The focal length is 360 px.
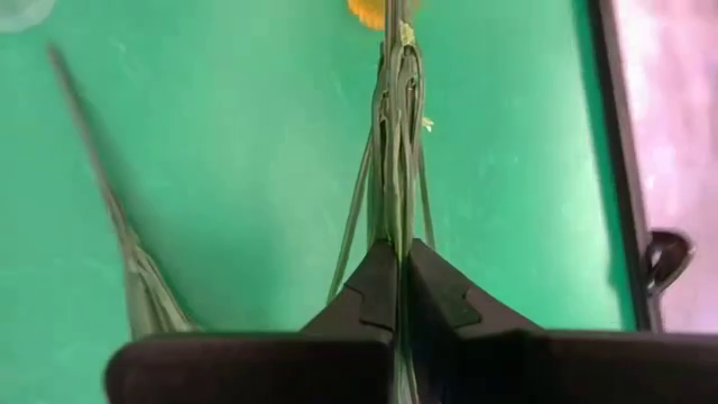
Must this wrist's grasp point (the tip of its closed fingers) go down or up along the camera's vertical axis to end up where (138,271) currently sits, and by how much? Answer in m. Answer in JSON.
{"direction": "down", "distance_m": 0.027}

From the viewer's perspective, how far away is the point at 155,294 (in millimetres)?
231

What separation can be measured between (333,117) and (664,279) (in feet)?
1.281

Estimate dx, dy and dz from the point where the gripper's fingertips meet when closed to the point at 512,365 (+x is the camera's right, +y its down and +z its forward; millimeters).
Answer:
(8, 1, -66)

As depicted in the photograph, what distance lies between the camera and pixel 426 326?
0.252 ft

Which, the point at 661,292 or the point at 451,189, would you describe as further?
the point at 661,292

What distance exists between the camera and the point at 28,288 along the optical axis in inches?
8.28

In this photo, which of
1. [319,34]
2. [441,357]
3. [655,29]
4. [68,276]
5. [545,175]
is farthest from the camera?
[655,29]

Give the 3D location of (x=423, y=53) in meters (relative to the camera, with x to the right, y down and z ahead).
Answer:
(0.058, -0.128, 0.314)

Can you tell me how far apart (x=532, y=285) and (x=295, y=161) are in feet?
0.815

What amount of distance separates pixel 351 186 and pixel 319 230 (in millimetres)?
43

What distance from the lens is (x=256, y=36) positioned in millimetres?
264

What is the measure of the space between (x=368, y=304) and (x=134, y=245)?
0.716ft

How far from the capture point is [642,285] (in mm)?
380

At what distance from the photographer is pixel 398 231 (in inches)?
4.16

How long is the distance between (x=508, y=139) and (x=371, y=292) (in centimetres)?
31.5

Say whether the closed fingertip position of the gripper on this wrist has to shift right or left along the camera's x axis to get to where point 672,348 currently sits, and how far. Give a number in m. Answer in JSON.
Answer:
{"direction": "right", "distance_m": 0.019}

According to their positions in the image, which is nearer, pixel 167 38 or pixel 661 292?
pixel 167 38

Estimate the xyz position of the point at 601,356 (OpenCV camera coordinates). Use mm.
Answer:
(23, 15, 33)

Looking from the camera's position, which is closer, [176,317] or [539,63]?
[176,317]

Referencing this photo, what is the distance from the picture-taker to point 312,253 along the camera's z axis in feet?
0.888

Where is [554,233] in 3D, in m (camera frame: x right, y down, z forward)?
(0.196, 0.033, 0.356)

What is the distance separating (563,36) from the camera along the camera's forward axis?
378 mm

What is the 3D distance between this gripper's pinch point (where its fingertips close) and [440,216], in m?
0.210

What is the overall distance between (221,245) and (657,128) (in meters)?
0.499

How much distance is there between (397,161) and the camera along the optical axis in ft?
0.370

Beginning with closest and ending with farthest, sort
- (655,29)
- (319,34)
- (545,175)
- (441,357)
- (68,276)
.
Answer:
1. (441,357)
2. (68,276)
3. (319,34)
4. (545,175)
5. (655,29)
